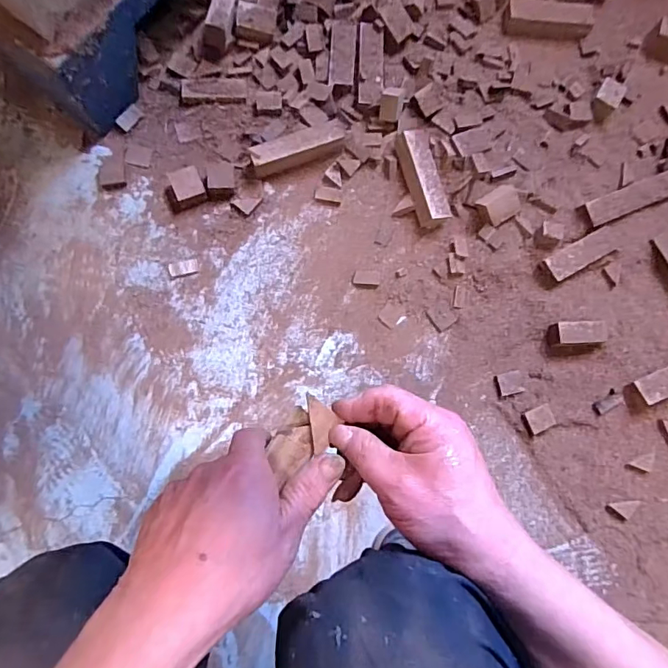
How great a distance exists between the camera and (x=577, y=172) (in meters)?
0.707

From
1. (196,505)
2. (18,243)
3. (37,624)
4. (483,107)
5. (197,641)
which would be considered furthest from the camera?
(483,107)

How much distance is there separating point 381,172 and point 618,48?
16.81 inches

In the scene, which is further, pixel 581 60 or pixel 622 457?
pixel 581 60

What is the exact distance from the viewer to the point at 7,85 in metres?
0.669

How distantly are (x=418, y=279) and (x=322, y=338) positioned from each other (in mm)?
157

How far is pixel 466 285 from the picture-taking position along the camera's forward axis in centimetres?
66.7

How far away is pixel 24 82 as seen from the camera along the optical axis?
66.6 centimetres

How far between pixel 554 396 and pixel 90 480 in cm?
61.3

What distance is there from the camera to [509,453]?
2.117 ft

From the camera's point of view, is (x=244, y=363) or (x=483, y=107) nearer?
(x=244, y=363)

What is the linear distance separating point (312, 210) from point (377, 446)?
0.464 m

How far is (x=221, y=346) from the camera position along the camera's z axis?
641mm

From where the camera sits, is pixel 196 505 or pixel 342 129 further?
pixel 342 129

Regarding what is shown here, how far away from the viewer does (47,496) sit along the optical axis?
59.0 centimetres

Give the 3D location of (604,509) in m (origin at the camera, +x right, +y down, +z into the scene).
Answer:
(0.360, 0.233, 0.641)

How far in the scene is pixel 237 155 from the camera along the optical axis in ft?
2.219

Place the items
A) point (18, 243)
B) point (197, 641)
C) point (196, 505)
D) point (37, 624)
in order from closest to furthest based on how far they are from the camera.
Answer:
point (197, 641)
point (196, 505)
point (37, 624)
point (18, 243)

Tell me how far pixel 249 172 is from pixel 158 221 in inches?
5.64

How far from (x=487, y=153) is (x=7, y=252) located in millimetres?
665

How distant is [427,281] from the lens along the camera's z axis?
0.671 m

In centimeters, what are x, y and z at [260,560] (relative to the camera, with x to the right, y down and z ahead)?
(-3.8, 11.9, 25.3)

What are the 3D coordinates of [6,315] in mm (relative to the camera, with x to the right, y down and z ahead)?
(-420, -24, 618)
